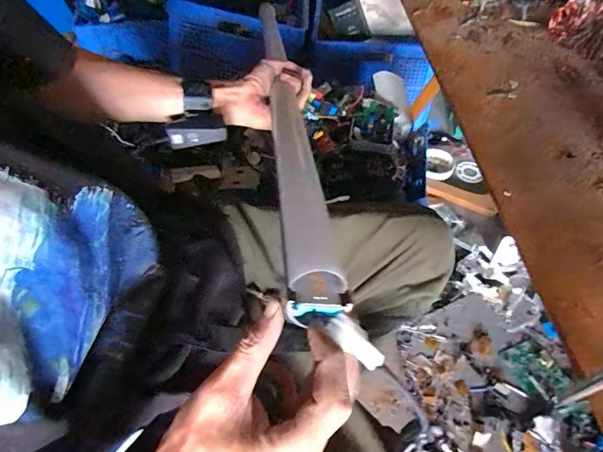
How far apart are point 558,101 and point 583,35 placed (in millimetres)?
130

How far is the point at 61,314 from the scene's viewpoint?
0.313m

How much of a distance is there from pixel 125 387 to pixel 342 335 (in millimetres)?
241

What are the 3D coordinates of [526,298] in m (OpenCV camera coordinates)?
(0.606, 0.196, 1.122)

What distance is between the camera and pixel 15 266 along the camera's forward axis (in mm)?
265

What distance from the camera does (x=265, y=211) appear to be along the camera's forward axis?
0.587 m

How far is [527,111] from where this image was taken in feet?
1.699

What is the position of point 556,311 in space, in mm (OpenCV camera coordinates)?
(225, 76, 369)

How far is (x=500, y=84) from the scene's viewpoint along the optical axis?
0.551 metres

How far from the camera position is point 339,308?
0.247 meters

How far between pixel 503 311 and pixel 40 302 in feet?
3.649

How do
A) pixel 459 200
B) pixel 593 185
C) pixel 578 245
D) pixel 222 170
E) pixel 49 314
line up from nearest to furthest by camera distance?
pixel 49 314 → pixel 578 245 → pixel 593 185 → pixel 222 170 → pixel 459 200

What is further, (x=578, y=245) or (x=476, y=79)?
(x=476, y=79)

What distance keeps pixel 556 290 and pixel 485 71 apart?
333 millimetres

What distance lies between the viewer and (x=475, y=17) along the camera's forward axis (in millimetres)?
652

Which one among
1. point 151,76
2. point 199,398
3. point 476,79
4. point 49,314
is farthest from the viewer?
point 476,79

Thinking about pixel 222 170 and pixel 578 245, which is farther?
pixel 222 170

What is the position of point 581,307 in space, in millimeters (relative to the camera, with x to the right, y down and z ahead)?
(243, 71, 363)

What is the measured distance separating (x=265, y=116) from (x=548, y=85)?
1.213 feet

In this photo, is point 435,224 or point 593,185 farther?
point 435,224

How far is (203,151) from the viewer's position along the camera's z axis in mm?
879

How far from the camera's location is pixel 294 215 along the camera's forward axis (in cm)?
31.5

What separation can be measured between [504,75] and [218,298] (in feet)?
1.558
